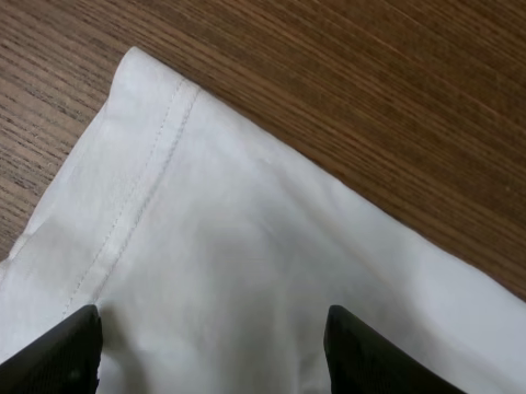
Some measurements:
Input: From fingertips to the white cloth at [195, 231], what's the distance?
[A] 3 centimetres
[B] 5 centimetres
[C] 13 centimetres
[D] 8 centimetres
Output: A
